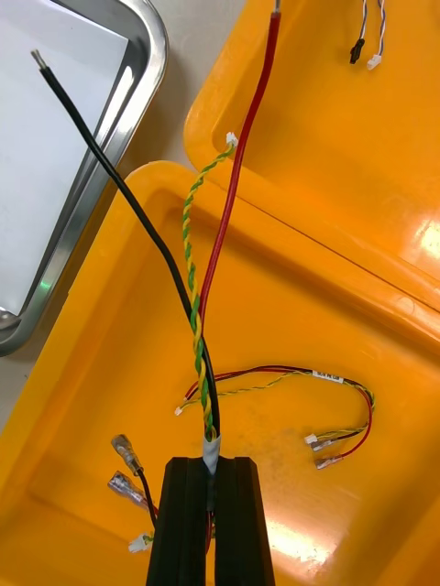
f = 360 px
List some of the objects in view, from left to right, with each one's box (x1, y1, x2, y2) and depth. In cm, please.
- white paper sheet: [0, 0, 127, 314], 25.5 cm
- metal tray: [0, 0, 168, 356], 22.9 cm
- orange plastic bin: [0, 163, 440, 586], 27.9 cm
- orange plastic bin: [185, 0, 440, 310], 25.3 cm

